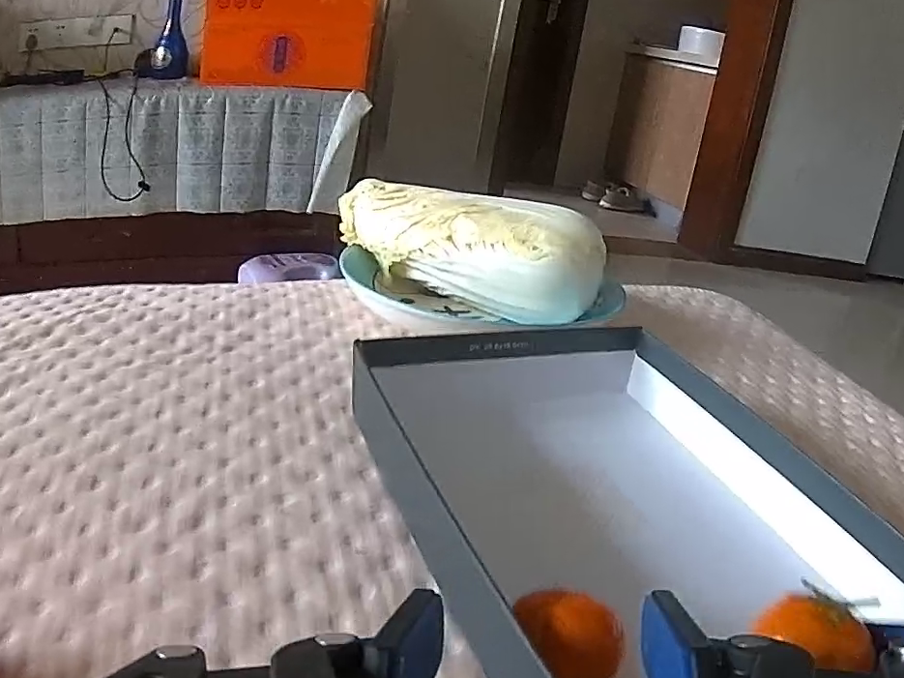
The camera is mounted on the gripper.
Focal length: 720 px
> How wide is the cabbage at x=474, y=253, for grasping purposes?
7.6 centimeters
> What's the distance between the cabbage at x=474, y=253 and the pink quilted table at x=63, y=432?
Just about 28.3 centimeters.
